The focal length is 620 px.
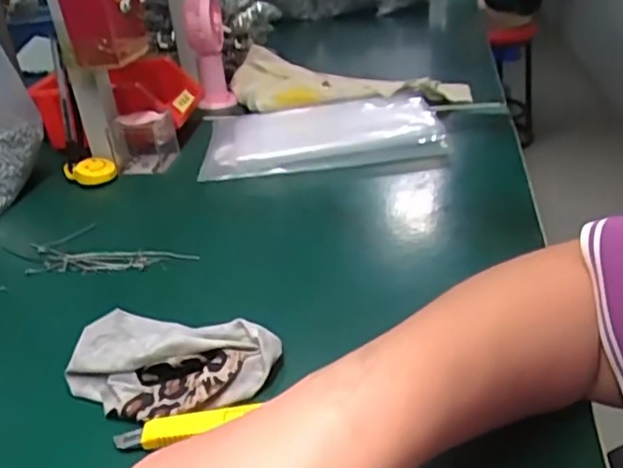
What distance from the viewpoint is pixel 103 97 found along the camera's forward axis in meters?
0.682

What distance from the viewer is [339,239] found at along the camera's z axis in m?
0.569

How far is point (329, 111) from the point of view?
725mm

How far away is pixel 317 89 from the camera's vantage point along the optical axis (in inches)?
30.97

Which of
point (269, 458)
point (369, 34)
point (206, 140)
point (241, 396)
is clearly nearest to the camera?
point (269, 458)

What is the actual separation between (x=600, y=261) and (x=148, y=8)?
0.884 m

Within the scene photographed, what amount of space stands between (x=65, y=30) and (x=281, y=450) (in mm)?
557

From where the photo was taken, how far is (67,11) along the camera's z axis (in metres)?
0.605

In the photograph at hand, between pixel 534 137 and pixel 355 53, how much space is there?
1.279 metres

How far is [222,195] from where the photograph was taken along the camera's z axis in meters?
0.596

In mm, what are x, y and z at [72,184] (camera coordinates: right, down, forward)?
(-264, -54, 680)

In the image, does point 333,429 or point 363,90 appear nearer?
point 333,429

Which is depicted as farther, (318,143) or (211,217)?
(318,143)

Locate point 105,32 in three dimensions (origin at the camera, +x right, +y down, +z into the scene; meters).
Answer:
(-0.201, -0.196, 0.600)

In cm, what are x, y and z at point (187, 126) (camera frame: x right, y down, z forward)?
(-16.1, -14.1, 80.1)

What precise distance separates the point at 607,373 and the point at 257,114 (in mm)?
545

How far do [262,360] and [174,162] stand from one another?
1.228ft

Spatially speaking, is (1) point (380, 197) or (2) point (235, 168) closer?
(1) point (380, 197)

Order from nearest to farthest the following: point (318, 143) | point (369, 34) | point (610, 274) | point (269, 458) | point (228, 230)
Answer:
point (269, 458) < point (610, 274) < point (228, 230) < point (318, 143) < point (369, 34)

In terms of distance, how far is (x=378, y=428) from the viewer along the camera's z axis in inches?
8.48

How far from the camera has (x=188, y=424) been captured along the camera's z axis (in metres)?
0.341

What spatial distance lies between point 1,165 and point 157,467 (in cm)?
51.7

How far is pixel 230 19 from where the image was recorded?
3.247 ft
